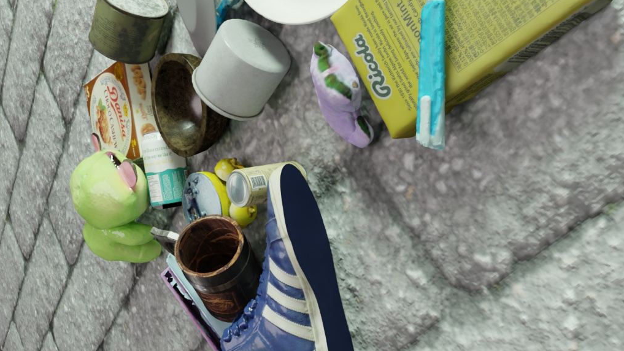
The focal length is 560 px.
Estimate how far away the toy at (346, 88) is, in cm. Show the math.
Endpoints: (325, 44), (354, 145)
Real size ≈ 9.1 cm
Size in the image = √((354 - 325)² + (145 - 44)²) = 105 px
Distance from the camera = focal length · real size / size in the image = 560 · 9.1 / 105 = 48.5 cm
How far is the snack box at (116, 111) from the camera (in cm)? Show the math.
Endpoints: (128, 63), (128, 158)
Real size ≈ 14.1 cm
Size in the image = 158 - 63 = 95 px
Distance from the camera = focal length · real size / size in the image = 560 · 14.1 / 95 = 83.1 cm
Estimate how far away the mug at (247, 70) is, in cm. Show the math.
Endpoints: (266, 29), (214, 111)
Real size ≈ 10.1 cm
Size in the image = √((266 - 214)² + (111 - 29)²) = 97 px
Distance from the camera = focal length · real size / size in the image = 560 · 10.1 / 97 = 58.3 cm
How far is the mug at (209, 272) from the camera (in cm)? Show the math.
Endpoints: (159, 228), (227, 321)
Real size ≈ 12.7 cm
Size in the image = √((227 - 159)² + (321 - 228)²) = 115 px
Distance from the camera = focal length · real size / size in the image = 560 · 12.7 / 115 = 61.8 cm
